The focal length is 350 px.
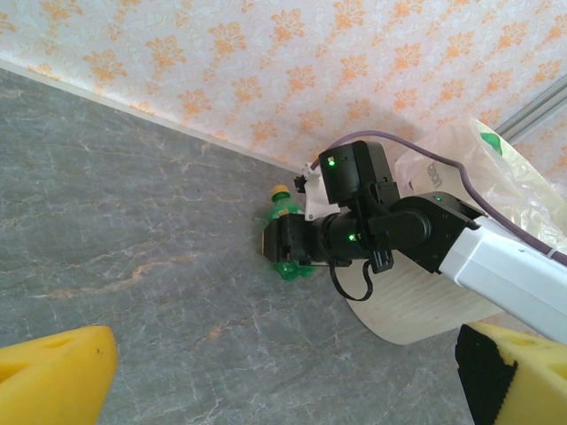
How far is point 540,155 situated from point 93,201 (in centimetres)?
84.3

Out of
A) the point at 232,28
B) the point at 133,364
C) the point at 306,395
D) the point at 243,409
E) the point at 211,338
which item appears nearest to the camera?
the point at 133,364

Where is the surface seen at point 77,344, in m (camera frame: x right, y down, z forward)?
(-0.047, 0.031, 0.080)

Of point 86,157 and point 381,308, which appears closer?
point 86,157

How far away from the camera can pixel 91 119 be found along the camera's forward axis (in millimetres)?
492

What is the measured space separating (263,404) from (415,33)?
1.963 ft

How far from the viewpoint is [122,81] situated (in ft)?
1.789

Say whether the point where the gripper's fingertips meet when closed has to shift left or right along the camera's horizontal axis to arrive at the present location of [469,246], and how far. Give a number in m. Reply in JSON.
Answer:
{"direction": "right", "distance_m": 0.156}

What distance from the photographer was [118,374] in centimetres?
32.7

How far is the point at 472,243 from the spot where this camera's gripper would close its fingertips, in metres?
0.249

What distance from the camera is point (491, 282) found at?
0.279 m

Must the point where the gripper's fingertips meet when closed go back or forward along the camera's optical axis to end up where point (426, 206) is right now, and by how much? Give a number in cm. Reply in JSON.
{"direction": "forward", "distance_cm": 21.8}

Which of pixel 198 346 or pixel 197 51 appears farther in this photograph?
pixel 197 51

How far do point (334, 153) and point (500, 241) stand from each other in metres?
0.175

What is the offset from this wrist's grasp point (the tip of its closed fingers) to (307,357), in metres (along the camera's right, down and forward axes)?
(0.037, 0.157, 0.369)

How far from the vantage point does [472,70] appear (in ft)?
2.138

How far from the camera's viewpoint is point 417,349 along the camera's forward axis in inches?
23.78

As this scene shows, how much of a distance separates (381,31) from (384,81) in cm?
9.6

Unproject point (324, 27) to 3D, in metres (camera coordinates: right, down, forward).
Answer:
(0.071, -0.290, 0.538)

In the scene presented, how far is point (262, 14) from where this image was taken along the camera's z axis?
1.664ft

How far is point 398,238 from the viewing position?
32.1 centimetres

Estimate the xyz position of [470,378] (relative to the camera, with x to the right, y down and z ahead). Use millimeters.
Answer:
(48, 42, 87)

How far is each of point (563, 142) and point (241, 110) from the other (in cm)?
64.9

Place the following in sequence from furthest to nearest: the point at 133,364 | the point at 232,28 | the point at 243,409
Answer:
1. the point at 232,28
2. the point at 243,409
3. the point at 133,364

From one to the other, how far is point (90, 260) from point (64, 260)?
0.99 inches

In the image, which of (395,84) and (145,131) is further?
(395,84)

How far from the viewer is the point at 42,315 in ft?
1.048
